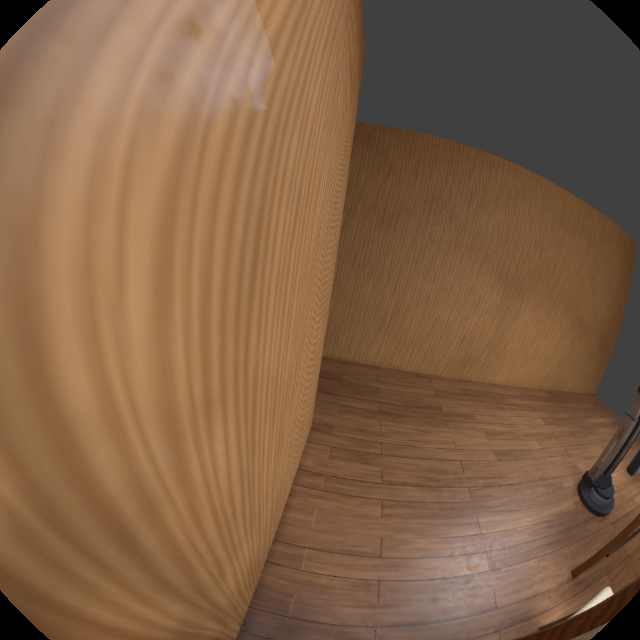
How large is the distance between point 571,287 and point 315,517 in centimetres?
376.0

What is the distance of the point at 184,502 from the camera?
8.23 inches

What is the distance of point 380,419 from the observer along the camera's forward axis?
1.937 m

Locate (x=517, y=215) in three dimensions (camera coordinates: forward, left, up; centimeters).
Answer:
(206.0, -222.5, 117.7)

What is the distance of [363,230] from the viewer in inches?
96.77

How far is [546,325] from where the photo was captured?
231.7 cm

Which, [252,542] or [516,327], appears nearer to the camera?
[252,542]

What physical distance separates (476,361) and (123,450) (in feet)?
10.680

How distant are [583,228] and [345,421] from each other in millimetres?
3810

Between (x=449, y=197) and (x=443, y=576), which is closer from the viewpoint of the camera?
(x=443, y=576)

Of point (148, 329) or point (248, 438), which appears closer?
point (148, 329)

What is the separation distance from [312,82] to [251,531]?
1.079 metres

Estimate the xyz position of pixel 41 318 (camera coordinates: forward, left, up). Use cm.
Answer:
(6.9, 13.6, 0.1)

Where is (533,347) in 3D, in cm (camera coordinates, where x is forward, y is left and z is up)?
(243.0, -275.9, -35.5)

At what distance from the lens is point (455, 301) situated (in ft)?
8.168

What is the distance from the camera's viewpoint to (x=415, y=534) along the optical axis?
0.941 m

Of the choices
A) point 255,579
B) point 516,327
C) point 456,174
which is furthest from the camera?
point 516,327

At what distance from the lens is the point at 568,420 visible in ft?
5.936

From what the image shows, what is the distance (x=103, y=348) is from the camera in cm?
11.5

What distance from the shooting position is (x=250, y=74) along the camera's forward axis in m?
0.173

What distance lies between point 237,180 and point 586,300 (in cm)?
419.5

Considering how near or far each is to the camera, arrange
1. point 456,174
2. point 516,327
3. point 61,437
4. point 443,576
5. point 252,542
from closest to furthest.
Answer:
point 61,437, point 252,542, point 443,576, point 456,174, point 516,327

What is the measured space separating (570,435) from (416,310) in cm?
240.5
